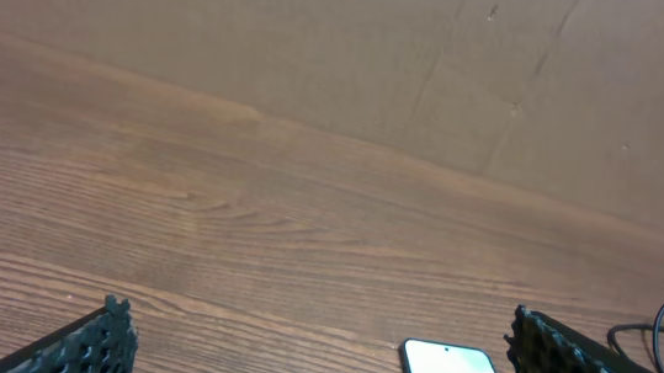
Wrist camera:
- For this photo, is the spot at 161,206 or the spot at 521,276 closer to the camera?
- The spot at 161,206 is closest.
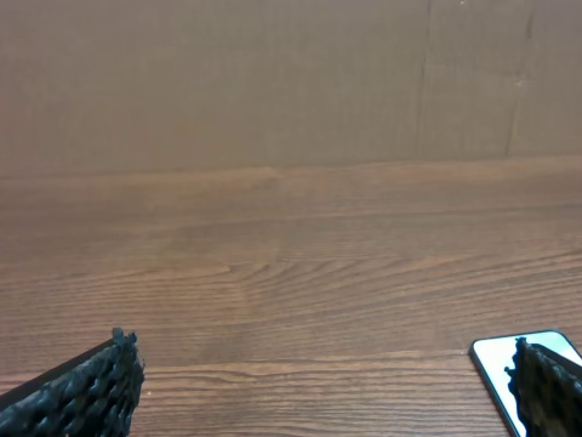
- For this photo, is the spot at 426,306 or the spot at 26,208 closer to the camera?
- The spot at 426,306 is closest.
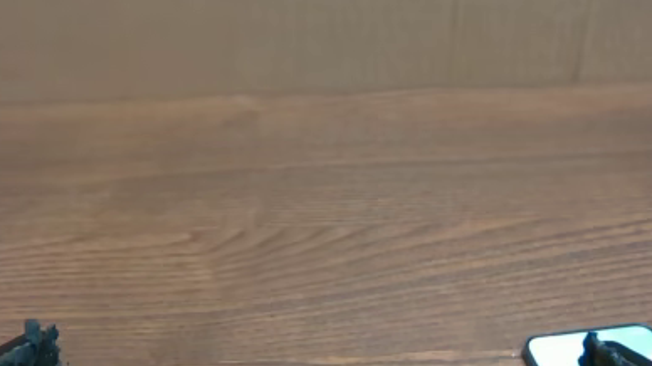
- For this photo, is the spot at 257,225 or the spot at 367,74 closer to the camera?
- The spot at 257,225 is closest.
